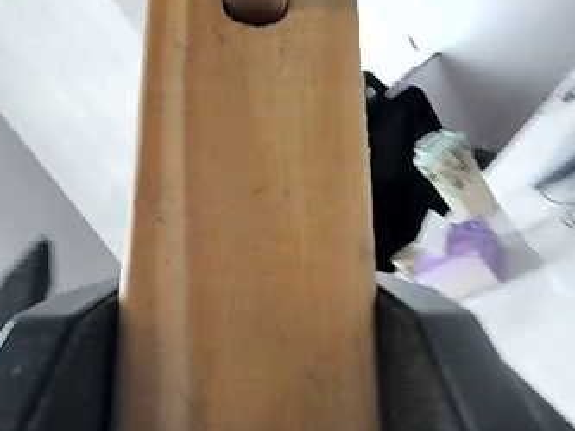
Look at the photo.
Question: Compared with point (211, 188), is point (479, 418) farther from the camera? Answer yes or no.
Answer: No

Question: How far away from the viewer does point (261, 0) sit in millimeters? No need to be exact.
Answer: 94

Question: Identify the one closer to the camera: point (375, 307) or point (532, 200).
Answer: point (375, 307)

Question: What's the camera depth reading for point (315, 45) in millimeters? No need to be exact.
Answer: 96

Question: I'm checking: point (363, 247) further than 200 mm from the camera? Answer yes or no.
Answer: No

